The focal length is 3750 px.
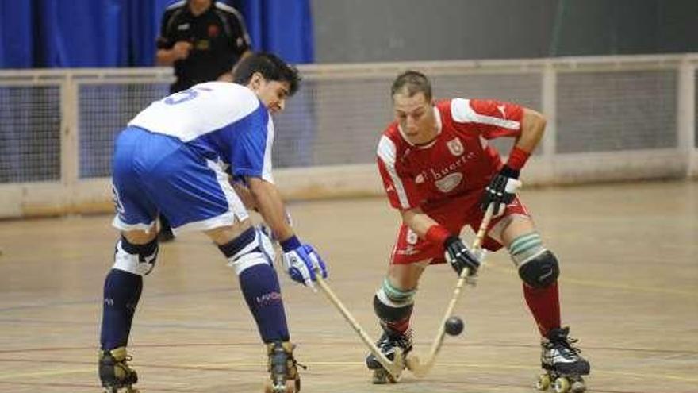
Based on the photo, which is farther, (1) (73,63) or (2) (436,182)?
(1) (73,63)

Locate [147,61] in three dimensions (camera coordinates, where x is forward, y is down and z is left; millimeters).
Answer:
(35437, -1273, 1898)

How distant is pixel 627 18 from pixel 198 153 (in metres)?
27.9

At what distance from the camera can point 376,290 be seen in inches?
944

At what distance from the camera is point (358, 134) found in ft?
119

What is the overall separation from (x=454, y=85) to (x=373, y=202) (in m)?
1.92

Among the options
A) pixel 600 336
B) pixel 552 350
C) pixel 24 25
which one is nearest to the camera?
pixel 552 350

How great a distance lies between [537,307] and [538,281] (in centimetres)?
25

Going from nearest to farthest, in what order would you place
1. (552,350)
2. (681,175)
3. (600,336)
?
(552,350), (600,336), (681,175)

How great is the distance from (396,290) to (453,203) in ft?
1.62

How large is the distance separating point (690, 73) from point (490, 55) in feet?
7.86

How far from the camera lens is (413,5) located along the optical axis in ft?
132

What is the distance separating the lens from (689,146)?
40719mm

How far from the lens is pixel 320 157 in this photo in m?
36.2

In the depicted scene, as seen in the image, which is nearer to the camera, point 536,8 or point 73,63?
point 73,63

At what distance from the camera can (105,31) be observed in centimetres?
3469

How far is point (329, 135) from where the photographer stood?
36062mm

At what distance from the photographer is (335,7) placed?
1535 inches

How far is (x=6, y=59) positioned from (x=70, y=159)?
118 cm

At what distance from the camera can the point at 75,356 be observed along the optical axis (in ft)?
61.4

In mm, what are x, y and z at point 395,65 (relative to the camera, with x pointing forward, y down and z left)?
(36656, -1278, -453)

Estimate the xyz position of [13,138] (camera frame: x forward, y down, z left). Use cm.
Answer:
(3216, -50, 287)
